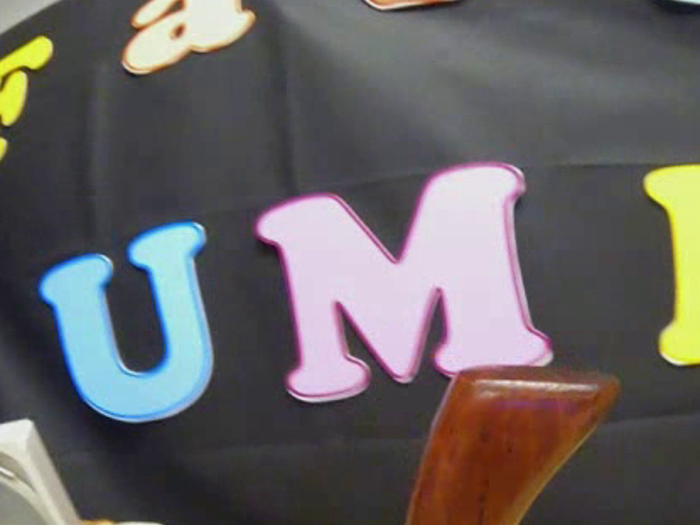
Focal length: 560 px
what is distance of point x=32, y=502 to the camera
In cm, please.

Approximately 42.7 cm.

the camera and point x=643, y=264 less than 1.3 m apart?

Yes.

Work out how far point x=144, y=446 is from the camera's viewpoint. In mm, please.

Approximately 788 mm.

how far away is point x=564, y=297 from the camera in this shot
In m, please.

Approximately 0.646 m.

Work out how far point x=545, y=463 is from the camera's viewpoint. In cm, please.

Approximately 8.5 cm.

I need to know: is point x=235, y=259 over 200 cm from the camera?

No.

